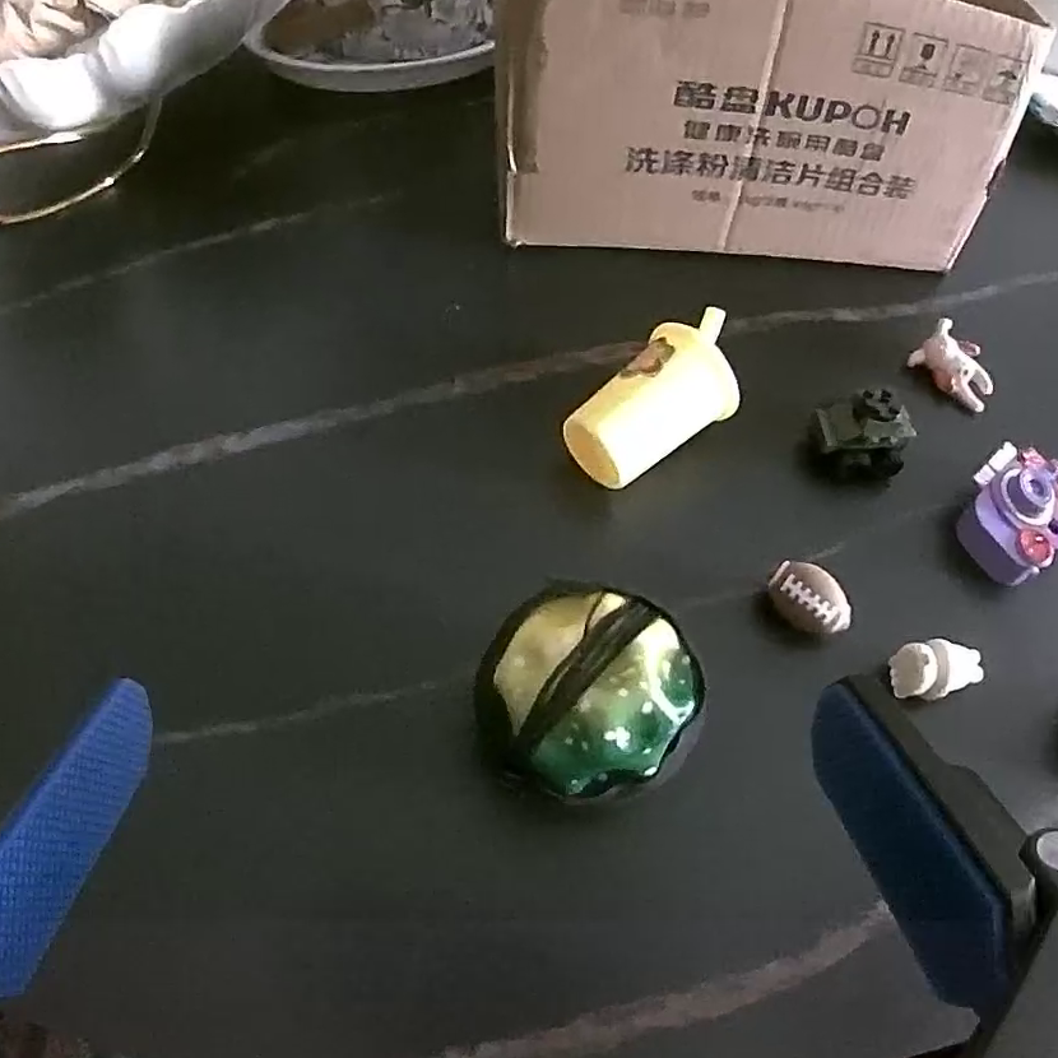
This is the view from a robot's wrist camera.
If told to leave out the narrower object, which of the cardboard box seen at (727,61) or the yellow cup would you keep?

the cardboard box

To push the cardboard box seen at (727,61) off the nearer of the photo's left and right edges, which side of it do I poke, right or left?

left

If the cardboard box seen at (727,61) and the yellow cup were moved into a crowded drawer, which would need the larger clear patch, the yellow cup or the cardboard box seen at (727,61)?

the cardboard box

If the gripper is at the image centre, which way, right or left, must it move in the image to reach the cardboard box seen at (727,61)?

right

